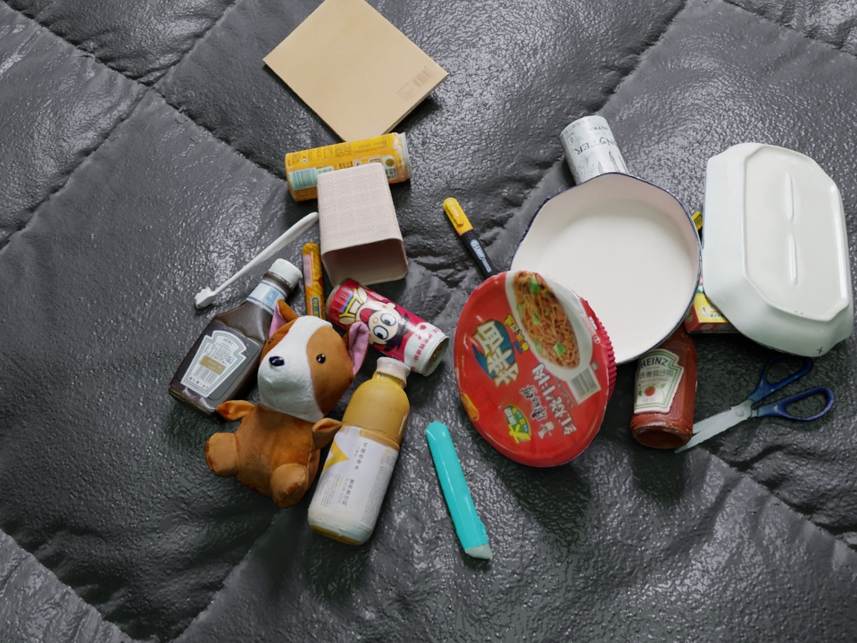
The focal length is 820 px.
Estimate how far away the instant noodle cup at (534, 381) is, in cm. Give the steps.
Edge pixels: (534, 271), (534, 466)
Real span across the line of sight ~ 19.2 cm
Span in the image = 466 - 271 = 195 px
Distance = focal length * real span / span in the image = 820 * 19.2 / 195 = 80.7 cm
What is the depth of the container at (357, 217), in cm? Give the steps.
Edge pixels: (345, 168), (369, 285)
Real span across the line of sight ~ 13.5 cm
Span in the image = sqrt((369 - 345)**2 + (285 - 168)**2) = 119 px
Distance = focal length * real span / span in the image = 820 * 13.5 / 119 = 93.0 cm
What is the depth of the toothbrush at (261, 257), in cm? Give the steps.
Edge pixels: (195, 305), (316, 212)
Real span across the line of sight ~ 17.6 cm
Span in the image = sqrt((316 - 195)**2 + (305 - 212)**2) = 153 px
Distance = focal length * real span / span in the image = 820 * 17.6 / 153 = 94.3 cm
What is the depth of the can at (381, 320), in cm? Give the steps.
Edge pixels: (330, 294), (442, 359)
Real span across the line of sight ~ 14.1 cm
Span in the image = sqrt((442 - 330)**2 + (359 - 294)**2) = 129 px
Distance = focal length * real span / span in the image = 820 * 14.1 / 129 = 89.6 cm
